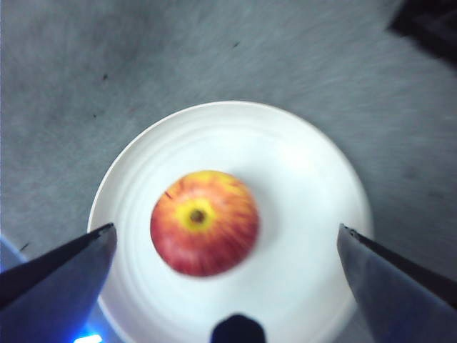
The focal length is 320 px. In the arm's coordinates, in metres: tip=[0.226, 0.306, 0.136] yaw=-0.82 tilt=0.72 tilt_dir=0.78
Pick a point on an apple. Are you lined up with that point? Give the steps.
Apple: at (205, 217)
Going straight down, the gripper lands at: (235, 247)
Error right in the image: about -0.018 m
Error up in the image: about 0.017 m
Image right, in the arm's axes = (cos(yaw), sin(yaw)) = (cos(-0.82), sin(-0.82)) = (0.682, -0.731)
Image up, in the arm's axes = (-sin(yaw), cos(yaw)) = (0.731, 0.682)
Move = error right * image right + error up * image up = -0.018 * (0.682, -0.731) + 0.017 * (0.731, 0.682) = (0.000, 0.025) m
Target = tip + move = (0.226, 0.306) + (0.000, 0.025) = (0.226, 0.331) m
Distance to move = sqrt(0.000^2 + 0.025^2) = 0.025 m
Lined up (within 0.02 m)? 0.025 >= 0.02, so no
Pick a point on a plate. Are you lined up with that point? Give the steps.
Plate: at (289, 286)
Going straight down, the gripper lands at: (235, 247)
Error right in the image: about 0.040 m
Error up in the image: about -0.019 m
Image right, in the arm's axes = (cos(yaw), sin(yaw)) = (cos(-0.82), sin(-0.82)) = (0.682, -0.731)
Image up, in the arm's axes = (-sin(yaw), cos(yaw)) = (0.731, 0.682)
Move = error right * image right + error up * image up = 0.040 * (0.682, -0.731) + (-0.019) * (0.731, 0.682) = (0.013, -0.042) m
Target = tip + move = (0.226, 0.306) + (0.013, -0.042) = (0.239, 0.264) m
Distance to move = sqrt(0.013^2 + (-0.042)^2) = 0.044 m
Lined up (within 0.02 m)? 0.044 >= 0.02, so no
